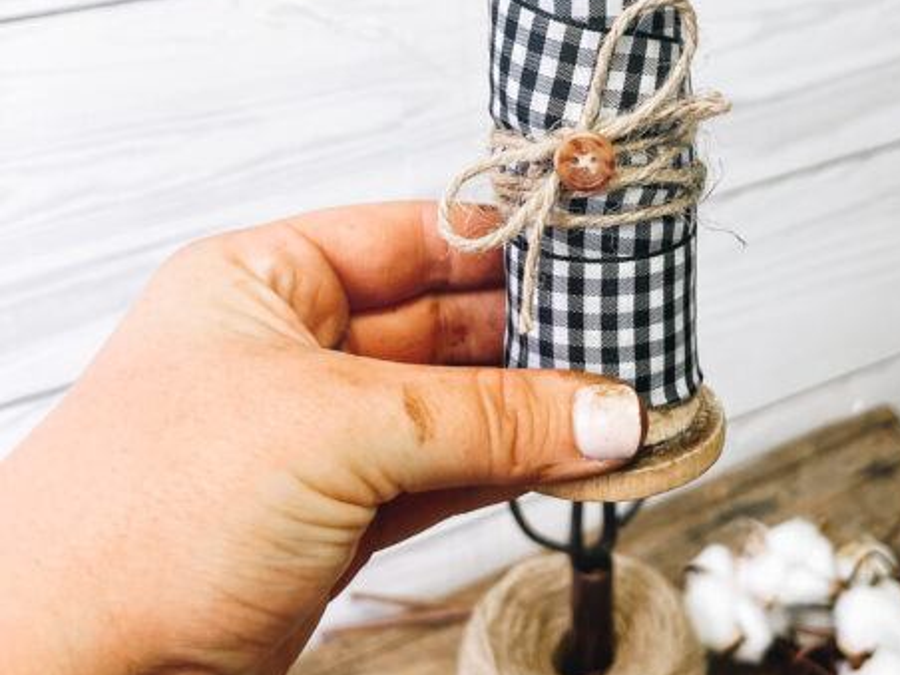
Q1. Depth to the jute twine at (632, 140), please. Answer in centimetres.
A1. Estimated at 29cm.

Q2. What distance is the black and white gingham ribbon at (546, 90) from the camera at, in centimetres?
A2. 30cm, roughly.

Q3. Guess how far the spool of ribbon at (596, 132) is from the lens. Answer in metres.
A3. I'd estimate 0.29m.

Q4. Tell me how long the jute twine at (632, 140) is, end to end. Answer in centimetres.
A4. I make the jute twine at (632, 140) about 6cm.

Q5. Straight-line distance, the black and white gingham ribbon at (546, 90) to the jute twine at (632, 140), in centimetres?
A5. Around 2cm, point to point.

